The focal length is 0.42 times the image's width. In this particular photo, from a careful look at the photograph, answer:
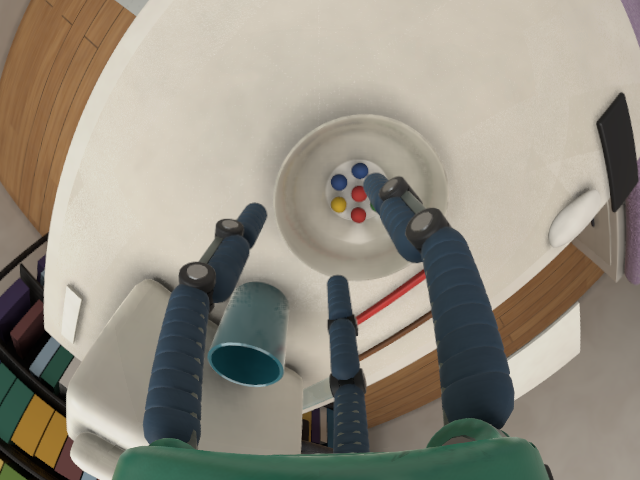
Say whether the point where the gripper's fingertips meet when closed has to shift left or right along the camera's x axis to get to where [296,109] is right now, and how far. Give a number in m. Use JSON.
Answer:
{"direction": "left", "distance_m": 0.023}

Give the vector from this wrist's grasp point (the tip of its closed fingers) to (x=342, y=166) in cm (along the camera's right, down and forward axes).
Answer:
(1.9, -6.7, 7.6)

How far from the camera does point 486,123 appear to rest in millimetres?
223

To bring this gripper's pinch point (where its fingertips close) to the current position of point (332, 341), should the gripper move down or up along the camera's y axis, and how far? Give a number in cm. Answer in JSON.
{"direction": "down", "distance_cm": 5.9}

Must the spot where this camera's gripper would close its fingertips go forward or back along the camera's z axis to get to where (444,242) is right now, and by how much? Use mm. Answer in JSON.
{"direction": "back", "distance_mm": 94}

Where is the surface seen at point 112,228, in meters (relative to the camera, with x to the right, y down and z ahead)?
(-0.271, -0.015, 0.280)

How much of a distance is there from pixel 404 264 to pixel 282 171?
0.139 meters

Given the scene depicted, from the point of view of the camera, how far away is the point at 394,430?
6.237 ft

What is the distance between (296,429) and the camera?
0.305 meters

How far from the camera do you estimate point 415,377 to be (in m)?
1.644

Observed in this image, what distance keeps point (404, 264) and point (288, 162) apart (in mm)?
140

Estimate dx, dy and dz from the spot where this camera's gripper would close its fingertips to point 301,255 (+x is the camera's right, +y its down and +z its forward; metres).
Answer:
(-0.018, 0.015, 0.073)

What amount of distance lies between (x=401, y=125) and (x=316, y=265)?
14.2cm

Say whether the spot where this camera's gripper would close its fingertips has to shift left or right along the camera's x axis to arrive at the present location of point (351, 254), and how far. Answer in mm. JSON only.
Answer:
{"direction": "right", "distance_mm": 30}

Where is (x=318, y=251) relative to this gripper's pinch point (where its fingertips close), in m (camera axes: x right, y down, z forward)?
(-0.003, 0.012, 0.091)

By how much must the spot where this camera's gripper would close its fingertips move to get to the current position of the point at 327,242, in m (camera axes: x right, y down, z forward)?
(0.006, 0.004, 0.101)

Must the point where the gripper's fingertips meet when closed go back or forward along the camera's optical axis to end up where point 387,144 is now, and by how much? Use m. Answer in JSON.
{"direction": "forward", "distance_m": 0.057}

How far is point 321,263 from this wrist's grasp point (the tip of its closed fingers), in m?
0.087

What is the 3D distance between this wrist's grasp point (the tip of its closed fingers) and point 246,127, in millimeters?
141

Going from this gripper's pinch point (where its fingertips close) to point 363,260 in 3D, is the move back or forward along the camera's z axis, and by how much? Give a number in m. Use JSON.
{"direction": "forward", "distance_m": 0.098}
